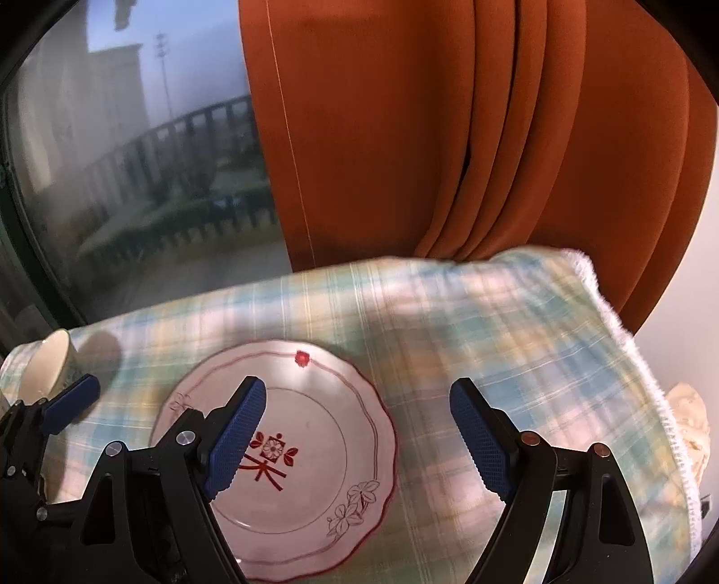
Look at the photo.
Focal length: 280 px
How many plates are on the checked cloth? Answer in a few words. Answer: Just one plate
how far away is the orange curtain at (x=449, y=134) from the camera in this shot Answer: That's 17.2 centimetres.
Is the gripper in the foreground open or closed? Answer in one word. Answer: Open
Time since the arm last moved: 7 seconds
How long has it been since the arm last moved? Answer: It has been 7 seconds since the arm last moved.
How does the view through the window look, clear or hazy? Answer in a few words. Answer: Hazy and dim
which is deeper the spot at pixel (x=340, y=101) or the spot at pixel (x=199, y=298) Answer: The spot at pixel (x=199, y=298) sits farther back.
